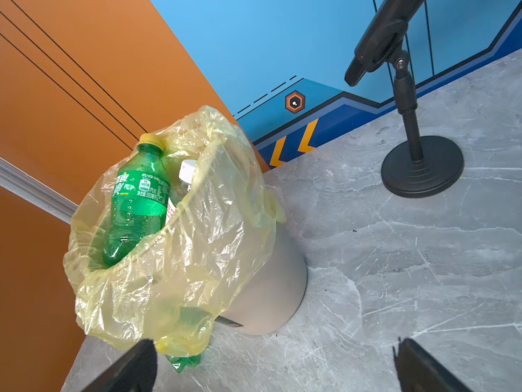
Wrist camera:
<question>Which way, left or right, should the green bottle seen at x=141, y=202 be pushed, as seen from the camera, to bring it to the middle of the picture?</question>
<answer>right</answer>
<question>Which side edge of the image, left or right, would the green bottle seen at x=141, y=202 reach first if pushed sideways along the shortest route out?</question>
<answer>left</answer>
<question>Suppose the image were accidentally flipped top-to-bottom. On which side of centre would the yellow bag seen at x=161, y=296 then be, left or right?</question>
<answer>left</answer>
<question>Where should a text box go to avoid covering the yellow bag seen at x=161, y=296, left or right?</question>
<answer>right</answer>
